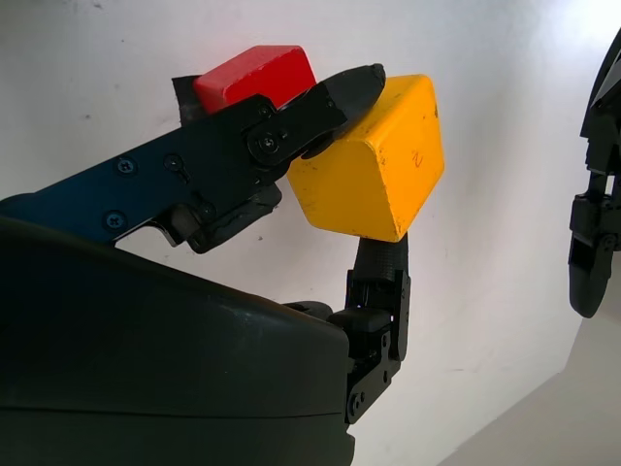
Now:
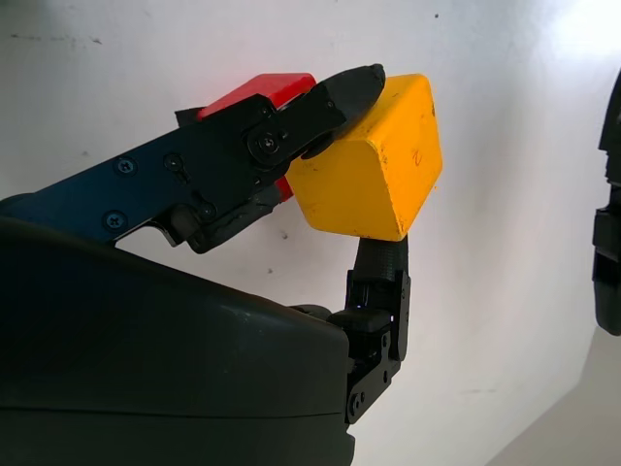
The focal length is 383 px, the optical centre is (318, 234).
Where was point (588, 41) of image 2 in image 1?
[590, 27]
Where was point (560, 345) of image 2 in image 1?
[547, 330]
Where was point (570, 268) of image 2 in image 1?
[560, 255]
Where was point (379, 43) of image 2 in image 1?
[376, 20]
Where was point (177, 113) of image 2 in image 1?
[173, 79]
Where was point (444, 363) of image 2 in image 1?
[430, 340]
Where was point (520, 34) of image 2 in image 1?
[520, 17]
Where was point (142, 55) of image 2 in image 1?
[140, 22]
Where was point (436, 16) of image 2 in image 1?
out of view
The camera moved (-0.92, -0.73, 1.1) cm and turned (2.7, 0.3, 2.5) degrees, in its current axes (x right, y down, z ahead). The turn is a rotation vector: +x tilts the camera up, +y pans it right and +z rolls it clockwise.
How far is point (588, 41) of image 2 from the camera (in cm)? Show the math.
Same point in image 1: (590, 27)
Lens distortion: small
Without the rotation = (590, 27) rotated by (-2.7, -0.3, -2.5) degrees = (572, 39)
Parallax in x = 572 − 588 = -16 px
Pixels from centre = 572 − 318 = 254 px
Depth = (focal length × move right − pixels from centre × move ahead) / parallax = (383 × (-0.92) − 254 × 1.1) / (-16) = (-352.36 − 279.4) / (-16) = -631.76 / (-16) = 39.5 cm
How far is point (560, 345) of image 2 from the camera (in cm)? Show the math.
Same point in image 1: (547, 330)
Lens distortion: small
Without the rotation = (547, 330) rotated by (-2.7, -0.3, -2.5) degrees = (552, 339)
Parallax in x = 552 − 560 = -8 px, too small to triangulate
Estimated depth ≈ 67.7 cm
